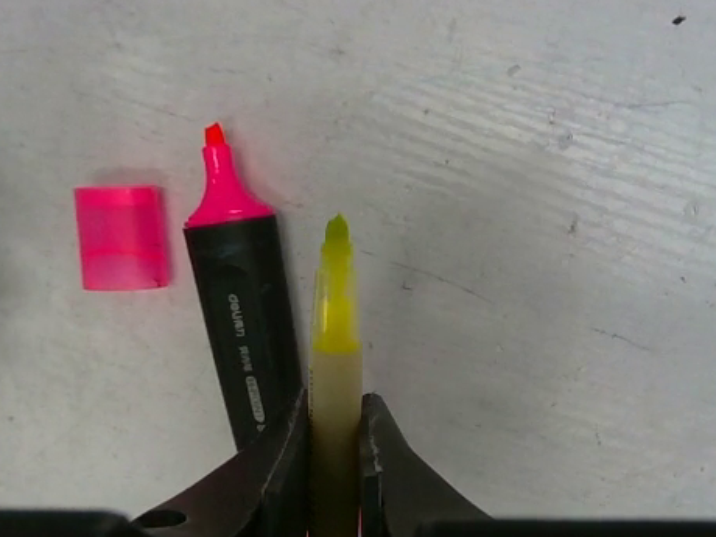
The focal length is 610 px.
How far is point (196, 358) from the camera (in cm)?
19.6
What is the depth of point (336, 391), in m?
0.121
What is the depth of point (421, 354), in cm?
18.1
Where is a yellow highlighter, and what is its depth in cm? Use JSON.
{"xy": [336, 360], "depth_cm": 11.9}
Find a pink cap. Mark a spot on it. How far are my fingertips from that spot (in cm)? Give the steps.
Where the fingertips would meet: pixel (337, 410), depth ≈ 14.9 cm
Pink cap: pixel (122, 220), depth ≈ 17.6 cm
Ahead = object depth - fingertip depth = 17.6 - 14.9 = 2.7 cm
Right of the fingertips ≈ -6.3 cm
Down from the fingertips ≈ -5.2 cm
Total distance = sqrt(ahead^2 + right^2 + down^2) = sqrt(2.7^2 + (-6.3)^2 + (-5.2)^2) = 8.6 cm
